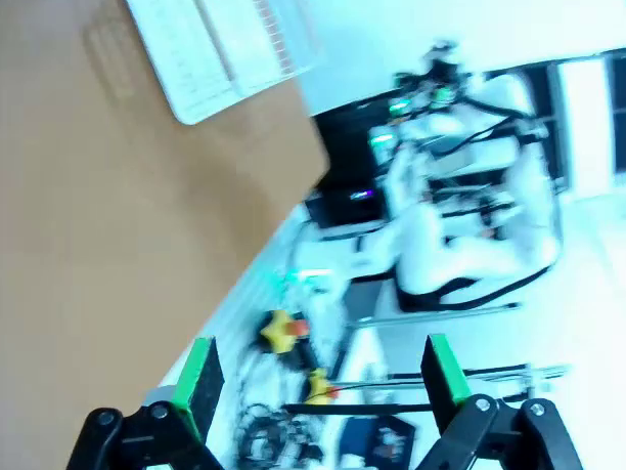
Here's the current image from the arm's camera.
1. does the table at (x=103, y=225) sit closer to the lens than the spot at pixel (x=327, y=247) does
Yep
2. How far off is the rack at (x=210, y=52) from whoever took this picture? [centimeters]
From the lens, the rack at (x=210, y=52) is about 65.2 centimeters away.
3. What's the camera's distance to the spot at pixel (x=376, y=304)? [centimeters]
Measured from the camera, the spot at pixel (x=376, y=304) is 294.1 centimeters away.
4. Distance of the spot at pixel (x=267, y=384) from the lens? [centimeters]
Looking through the camera, the spot at pixel (x=267, y=384) is about 81.7 centimeters away.
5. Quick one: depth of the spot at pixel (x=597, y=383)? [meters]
The camera is separated from the spot at pixel (x=597, y=383) by 1.882 meters.
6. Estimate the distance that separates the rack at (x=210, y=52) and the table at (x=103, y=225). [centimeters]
A straight line from the rack at (x=210, y=52) to the table at (x=103, y=225) would be 41.9 centimeters long.
